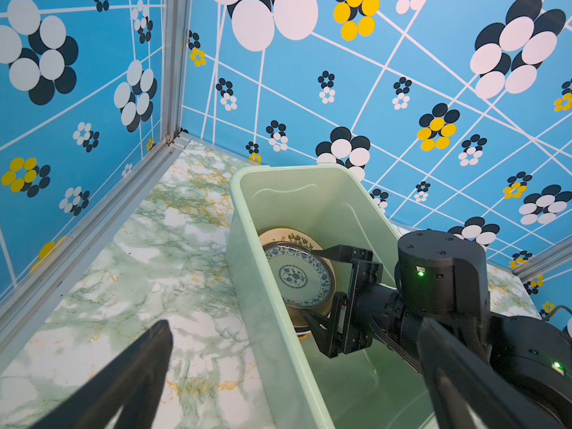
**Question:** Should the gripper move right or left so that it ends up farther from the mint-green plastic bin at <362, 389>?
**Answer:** left

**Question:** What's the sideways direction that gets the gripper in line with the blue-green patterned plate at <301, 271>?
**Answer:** right

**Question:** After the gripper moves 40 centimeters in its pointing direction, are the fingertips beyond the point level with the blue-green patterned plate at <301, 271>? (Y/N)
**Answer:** Y

